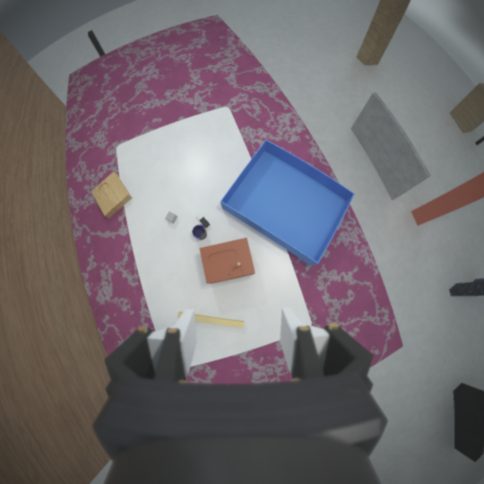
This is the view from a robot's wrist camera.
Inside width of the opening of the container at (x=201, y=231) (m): 0.03
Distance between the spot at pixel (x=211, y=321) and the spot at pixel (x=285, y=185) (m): 0.38
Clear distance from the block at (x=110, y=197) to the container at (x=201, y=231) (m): 0.21
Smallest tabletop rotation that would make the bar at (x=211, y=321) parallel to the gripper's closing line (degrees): 8
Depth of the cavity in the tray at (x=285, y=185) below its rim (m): 0.05
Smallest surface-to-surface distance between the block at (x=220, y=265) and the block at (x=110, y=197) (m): 0.26
